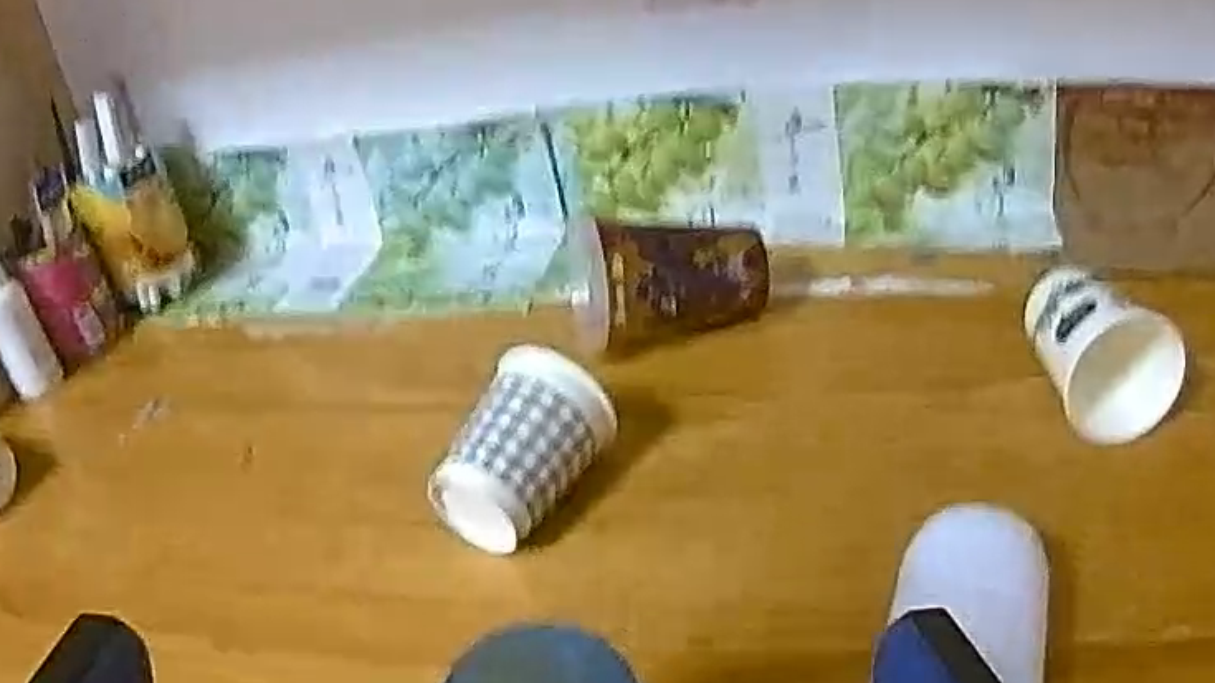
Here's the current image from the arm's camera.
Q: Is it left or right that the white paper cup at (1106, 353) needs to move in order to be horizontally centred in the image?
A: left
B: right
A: A
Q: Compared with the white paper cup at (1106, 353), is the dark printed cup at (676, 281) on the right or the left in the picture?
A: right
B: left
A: B
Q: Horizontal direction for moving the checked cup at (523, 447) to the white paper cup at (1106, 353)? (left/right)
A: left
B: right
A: B
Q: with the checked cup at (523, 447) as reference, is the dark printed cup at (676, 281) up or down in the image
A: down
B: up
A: B
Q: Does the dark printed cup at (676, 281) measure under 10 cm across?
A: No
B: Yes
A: B
